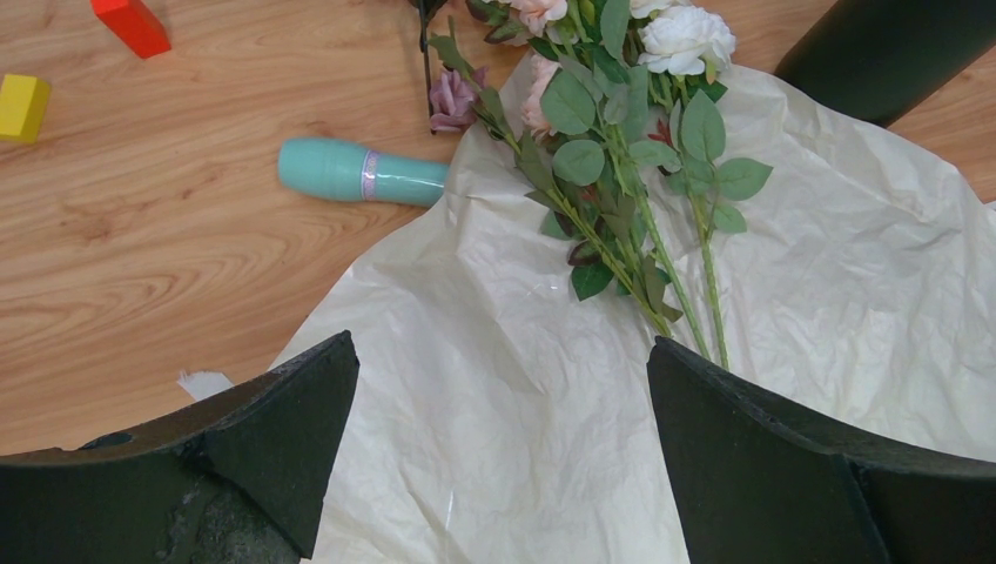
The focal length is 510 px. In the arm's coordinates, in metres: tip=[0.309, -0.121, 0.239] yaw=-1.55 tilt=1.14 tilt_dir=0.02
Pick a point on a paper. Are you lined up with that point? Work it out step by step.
Paper: at (499, 463)
Spot straight below the gripper: (497, 386)
Offset right in the image ≈ 0.002 m
Offset up in the image ≈ -0.050 m
Image right, in the arm's axes = (cos(yaw), sin(yaw)) = (cos(-1.55), sin(-1.55)) = (0.021, -1.000)
Image up, in the arm's axes = (-sin(yaw), cos(yaw)) = (1.000, 0.021)
Move = offset right · image right + offset up · image up = 0.002 · (0.021, -1.000) + (-0.050) · (1.000, 0.021) = (-0.050, -0.003) m
Target = tip + move = (0.309, -0.121) + (-0.050, -0.003) = (0.259, -0.124) m
Length of the move = √((-0.050)² + (-0.003)²) = 0.050 m
Lined up (within 0.02 m)? 0.050 ≥ 0.02, so no
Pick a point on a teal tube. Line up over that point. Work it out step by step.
Teal tube: at (330, 169)
Spot straight below the gripper: (497, 386)
Offset right in the image ≈ -0.120 m
Offset up in the image ≈ 0.147 m
Image right, in the arm's axes = (cos(yaw), sin(yaw)) = (cos(-1.55), sin(-1.55)) = (0.021, -1.000)
Image up, in the arm's axes = (-sin(yaw), cos(yaw)) = (1.000, 0.021)
Move = offset right · image right + offset up · image up = -0.120 · (0.021, -1.000) + 0.147 · (1.000, 0.021) = (0.144, 0.123) m
Target = tip + move = (0.309, -0.121) + (0.144, 0.123) = (0.453, 0.002) m
Length of the move = √(0.144² + 0.123²) = 0.189 m
Already lined up (within 0.02 m)? 0.189 ≥ 0.02, so no
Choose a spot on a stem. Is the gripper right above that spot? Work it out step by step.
Stem: at (697, 199)
Spot straight below the gripper: (497, 386)
Offset right in the image ≈ 0.145 m
Offset up in the image ≈ 0.137 m
Image right, in the arm's axes = (cos(yaw), sin(yaw)) = (cos(-1.55), sin(-1.55)) = (0.021, -1.000)
Image up, in the arm's axes = (-sin(yaw), cos(yaw)) = (1.000, 0.021)
Move = offset right · image right + offset up · image up = 0.145 · (0.021, -1.000) + 0.137 · (1.000, 0.021) = (0.140, -0.142) m
Target = tip + move = (0.309, -0.121) + (0.140, -0.142) = (0.449, -0.263) m
Length of the move = √(0.140² + (-0.142)²) = 0.199 m
Lined up (within 0.02 m)? 0.199 ≥ 0.02, so no
